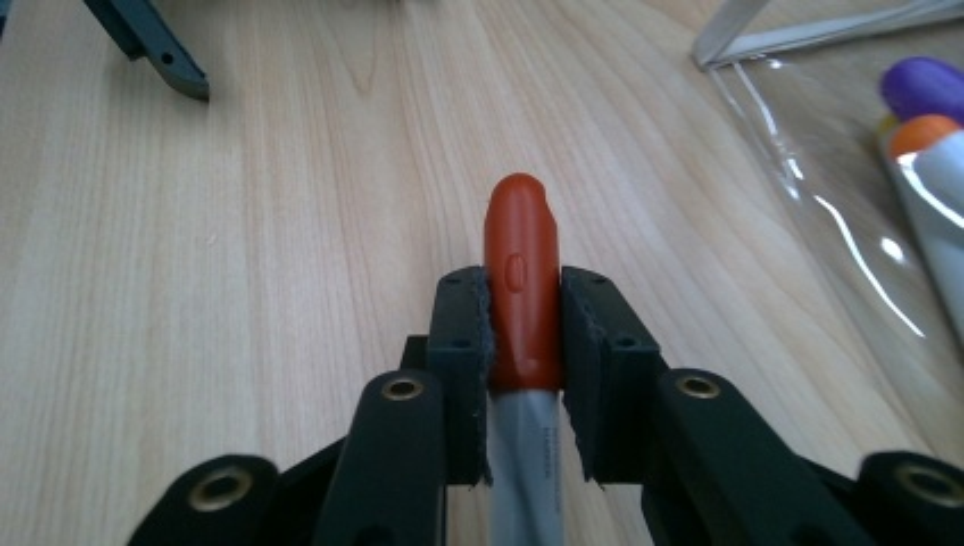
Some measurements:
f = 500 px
1. will need to grip the orange-capped marker seen at (519, 221), how wide is it
Give it in meters. Tell me briefly.
For the orange-capped marker seen at (519, 221), the width is 0.013 m.
